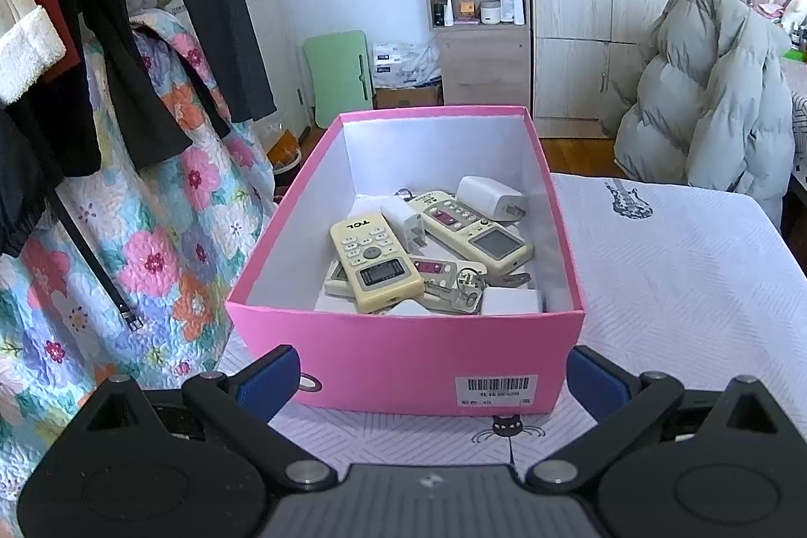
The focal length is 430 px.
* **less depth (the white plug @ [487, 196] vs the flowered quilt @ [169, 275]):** The white plug.
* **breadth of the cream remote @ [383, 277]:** 2.1in.
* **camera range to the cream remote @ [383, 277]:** 13.5in.
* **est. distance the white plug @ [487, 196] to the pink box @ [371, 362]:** 9.3in.
